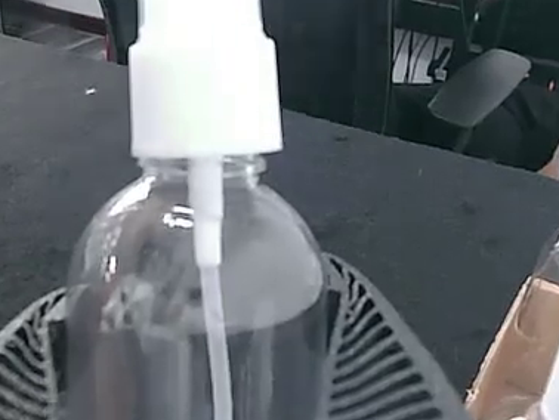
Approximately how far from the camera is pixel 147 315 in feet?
0.339

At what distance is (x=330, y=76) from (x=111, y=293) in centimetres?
66.3

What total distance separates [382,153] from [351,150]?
0.066 ft

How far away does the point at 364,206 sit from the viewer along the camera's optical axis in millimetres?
387

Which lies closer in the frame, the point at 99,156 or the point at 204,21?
the point at 204,21

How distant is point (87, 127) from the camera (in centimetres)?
45.0

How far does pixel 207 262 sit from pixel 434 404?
3.8cm

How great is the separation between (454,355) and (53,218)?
0.699 feet

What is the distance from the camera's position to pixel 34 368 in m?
0.102

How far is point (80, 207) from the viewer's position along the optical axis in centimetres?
36.7

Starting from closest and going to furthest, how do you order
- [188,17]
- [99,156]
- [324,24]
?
[188,17] < [99,156] < [324,24]

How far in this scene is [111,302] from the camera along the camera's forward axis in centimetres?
10.5

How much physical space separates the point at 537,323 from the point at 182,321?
0.163 meters

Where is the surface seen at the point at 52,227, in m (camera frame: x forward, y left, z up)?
(0.350, 0.121, -0.009)

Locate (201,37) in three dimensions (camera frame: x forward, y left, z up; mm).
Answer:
(97, 11, 25)

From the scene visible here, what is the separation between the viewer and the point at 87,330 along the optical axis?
4.20 inches

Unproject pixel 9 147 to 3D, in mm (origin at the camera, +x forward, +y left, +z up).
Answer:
(417, 173, 40)

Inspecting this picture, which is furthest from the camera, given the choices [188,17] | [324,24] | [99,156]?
[324,24]

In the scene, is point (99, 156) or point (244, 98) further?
point (99, 156)

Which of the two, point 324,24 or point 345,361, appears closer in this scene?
point 345,361

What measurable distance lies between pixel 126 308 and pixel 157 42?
41 millimetres

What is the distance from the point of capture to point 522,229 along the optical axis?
0.379m

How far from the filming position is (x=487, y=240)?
0.367 meters
